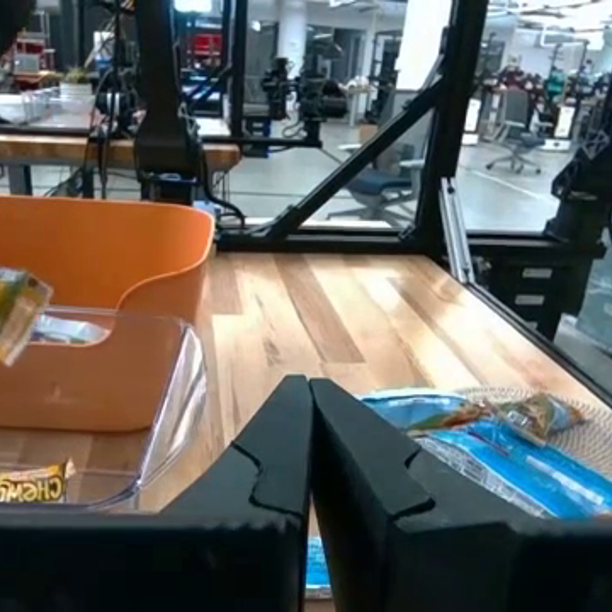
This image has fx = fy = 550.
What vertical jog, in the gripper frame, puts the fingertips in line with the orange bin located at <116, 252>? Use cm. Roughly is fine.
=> 7 cm down
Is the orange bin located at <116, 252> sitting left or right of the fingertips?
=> left
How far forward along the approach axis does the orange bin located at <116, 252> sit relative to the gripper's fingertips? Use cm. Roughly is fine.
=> 40 cm
